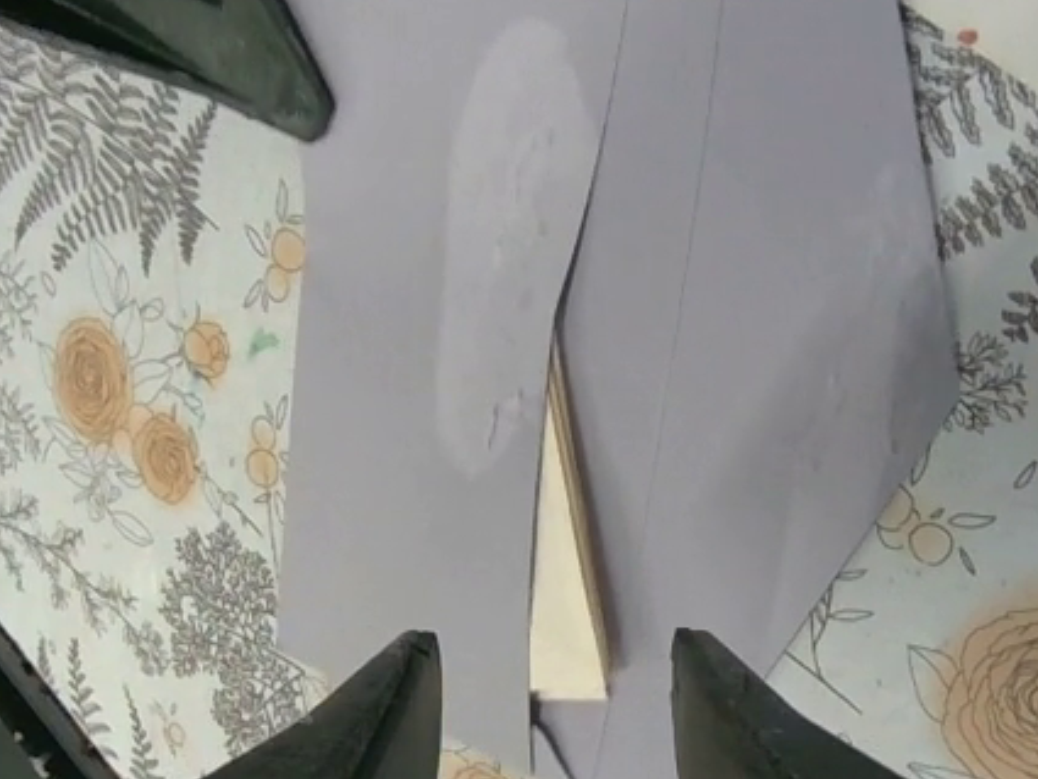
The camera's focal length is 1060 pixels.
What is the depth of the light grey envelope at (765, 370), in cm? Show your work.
Real span: about 8.3 cm
Edge pixels: (569, 380), (952, 362)
Span in the image = sqrt((952 - 569)^2 + (380 - 362)^2) = 383 px
Depth = focal length * real span / span in the image = 1060 * 8.3 / 383 = 23.0 cm
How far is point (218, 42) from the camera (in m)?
0.244
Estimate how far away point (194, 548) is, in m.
0.321
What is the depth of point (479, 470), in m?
0.259
